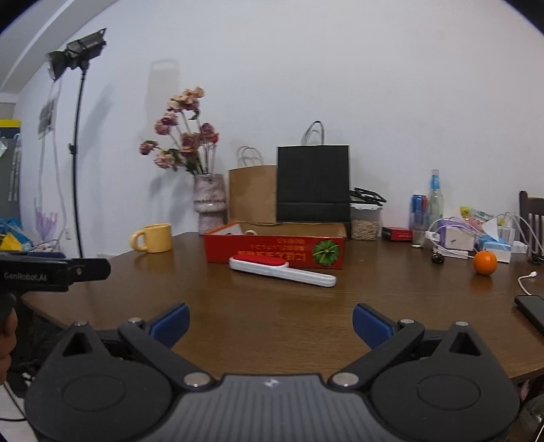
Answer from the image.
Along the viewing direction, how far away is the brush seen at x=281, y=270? around 48 cm
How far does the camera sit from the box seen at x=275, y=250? around 56 cm
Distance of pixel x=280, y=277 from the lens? around 50 cm
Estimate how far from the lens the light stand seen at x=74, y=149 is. around 81 cm
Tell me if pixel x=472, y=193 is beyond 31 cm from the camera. yes
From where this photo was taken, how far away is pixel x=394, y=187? around 87 cm
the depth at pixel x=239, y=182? around 97 cm
